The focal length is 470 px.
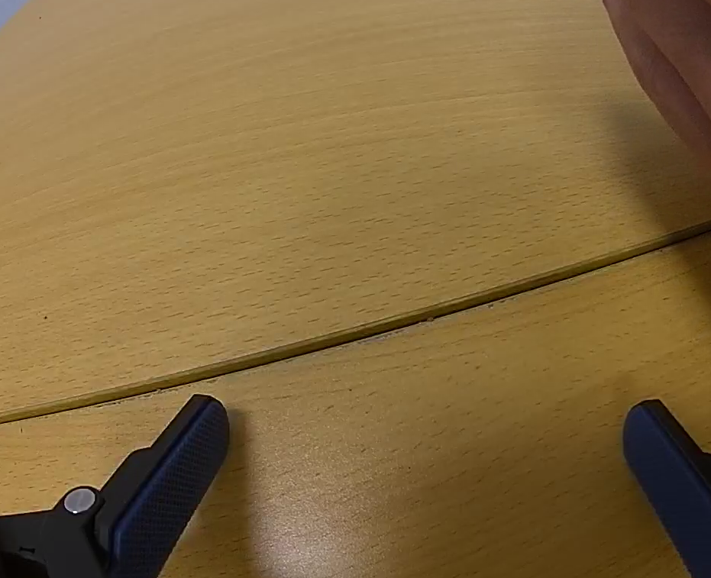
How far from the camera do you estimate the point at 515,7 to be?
8.86 inches

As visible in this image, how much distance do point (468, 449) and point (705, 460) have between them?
0.055m

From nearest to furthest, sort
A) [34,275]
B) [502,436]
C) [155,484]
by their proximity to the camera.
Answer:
[155,484]
[502,436]
[34,275]

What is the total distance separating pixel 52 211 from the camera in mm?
166

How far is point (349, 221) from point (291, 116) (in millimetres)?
63

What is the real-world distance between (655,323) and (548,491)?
5.9 centimetres

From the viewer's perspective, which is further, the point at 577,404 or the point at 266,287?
the point at 266,287

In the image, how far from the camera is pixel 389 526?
0.322 feet

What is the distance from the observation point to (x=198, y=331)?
131mm

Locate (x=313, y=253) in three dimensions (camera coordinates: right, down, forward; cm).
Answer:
(-1.3, -1.0, 14.1)

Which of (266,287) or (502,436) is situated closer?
(502,436)

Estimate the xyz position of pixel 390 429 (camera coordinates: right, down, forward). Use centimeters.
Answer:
(0.8, 3.4, 11.1)

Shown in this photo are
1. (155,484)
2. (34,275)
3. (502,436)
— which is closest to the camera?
(155,484)

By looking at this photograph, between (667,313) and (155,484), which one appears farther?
(667,313)

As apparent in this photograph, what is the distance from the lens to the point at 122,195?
0.166 m

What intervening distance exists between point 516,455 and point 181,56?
24.5 centimetres

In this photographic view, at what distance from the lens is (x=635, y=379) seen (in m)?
0.108

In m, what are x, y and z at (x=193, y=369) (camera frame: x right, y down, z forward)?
(-0.045, 0.023, 0.125)

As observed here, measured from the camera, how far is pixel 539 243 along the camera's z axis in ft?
0.439

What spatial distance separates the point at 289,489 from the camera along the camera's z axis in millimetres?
106

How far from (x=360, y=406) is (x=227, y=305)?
0.049m

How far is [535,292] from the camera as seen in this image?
127 millimetres
